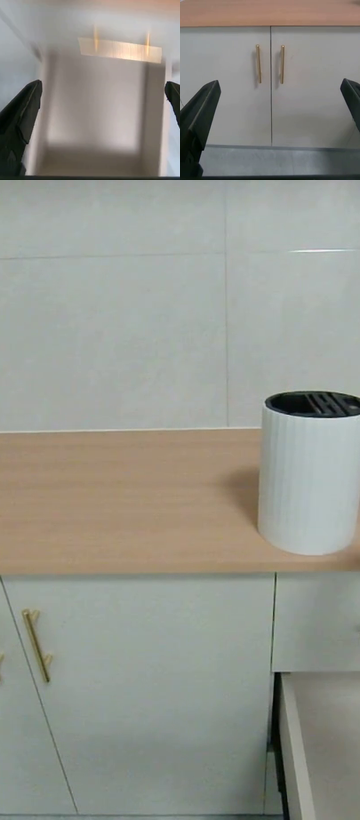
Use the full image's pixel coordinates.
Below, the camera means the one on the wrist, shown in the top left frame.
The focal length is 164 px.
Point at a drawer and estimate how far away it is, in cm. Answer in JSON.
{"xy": [98, 115], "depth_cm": 51.0}
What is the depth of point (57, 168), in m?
0.502
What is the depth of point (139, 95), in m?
0.522
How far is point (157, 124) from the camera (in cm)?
43.7
